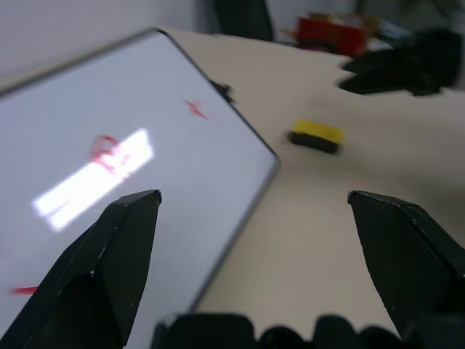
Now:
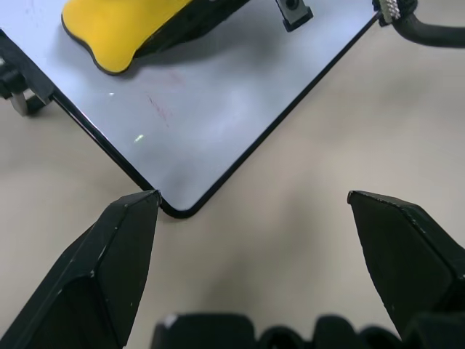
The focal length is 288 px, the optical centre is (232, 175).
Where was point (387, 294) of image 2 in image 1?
on the gripper
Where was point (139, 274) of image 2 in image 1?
on the gripper
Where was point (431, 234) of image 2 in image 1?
on the gripper
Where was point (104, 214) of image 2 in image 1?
on the gripper
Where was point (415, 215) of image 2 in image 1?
on the gripper
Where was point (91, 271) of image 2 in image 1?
on the gripper
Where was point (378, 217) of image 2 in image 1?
on the gripper
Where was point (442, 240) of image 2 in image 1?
on the gripper
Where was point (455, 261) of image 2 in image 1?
on the gripper
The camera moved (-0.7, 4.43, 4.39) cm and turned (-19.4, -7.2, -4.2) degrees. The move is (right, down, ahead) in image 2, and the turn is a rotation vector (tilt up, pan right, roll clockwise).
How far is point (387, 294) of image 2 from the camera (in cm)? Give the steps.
Same point in image 1: it moves with the camera, so can't triangulate
Estimated depth ≈ 8.0 cm
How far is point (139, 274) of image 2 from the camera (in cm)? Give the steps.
Same point in image 1: it moves with the camera, so can't triangulate
Estimated depth ≈ 8.1 cm
